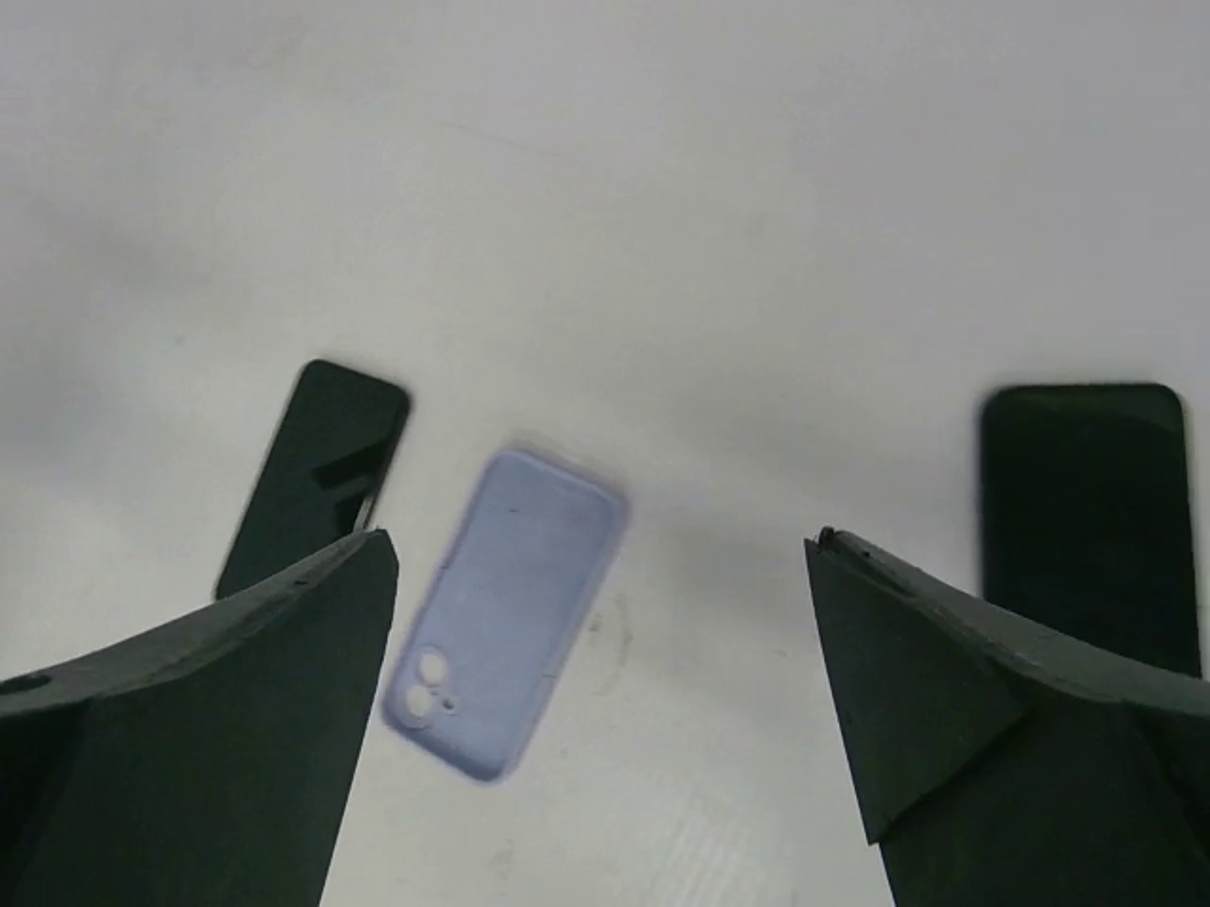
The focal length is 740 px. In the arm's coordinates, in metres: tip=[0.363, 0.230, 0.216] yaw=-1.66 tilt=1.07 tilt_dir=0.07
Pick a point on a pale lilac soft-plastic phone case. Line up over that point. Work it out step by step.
Pale lilac soft-plastic phone case: at (498, 624)
Spot straight below the gripper: (720, 565)
Gap right in the picture ≈ -0.108 m
Gap up in the picture ≈ -0.029 m
Picture right, in the arm's axes = (cos(yaw), sin(yaw)) = (cos(-1.66), sin(-1.66)) = (-0.089, -0.996)
Picture up, in the arm's axes = (-sin(yaw), cos(yaw)) = (0.996, -0.089)
Move = gap right × picture right + gap up × picture up = -0.108 × (-0.089, -0.996) + (-0.029) × (0.996, -0.089) = (-0.019, 0.110) m
Goal = tip + move = (0.363, 0.230) + (-0.019, 0.110) = (0.344, 0.340) m
Distance to move = √((-0.019)² + 0.110²) = 0.112 m
Lined up before moving (within 0.02 m)? 0.112 ≥ 0.02, so no
